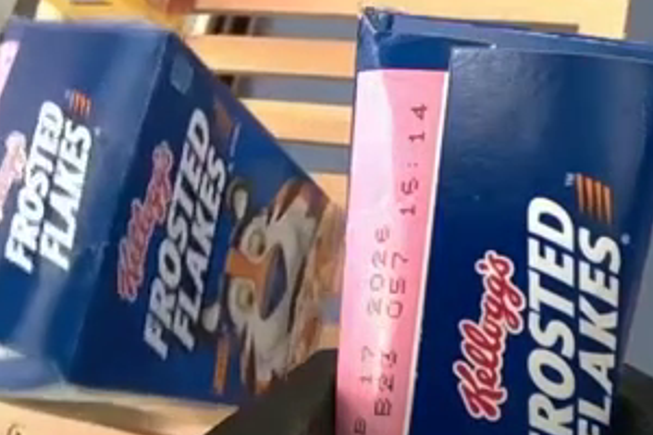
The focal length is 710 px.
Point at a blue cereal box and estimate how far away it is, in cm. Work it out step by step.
Location: (510, 118)
Edges: (343, 293), (628, 324)
Span in pixels = sqrt((628 - 343)^2 + (324 - 293)^2) = 287 px
Real span: about 3.4 cm
Distance = focal length * real span / span in pixels = 710 * 3.4 / 287 = 8.4 cm
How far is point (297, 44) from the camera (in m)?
0.273
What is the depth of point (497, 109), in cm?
8.0
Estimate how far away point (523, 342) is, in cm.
8.2
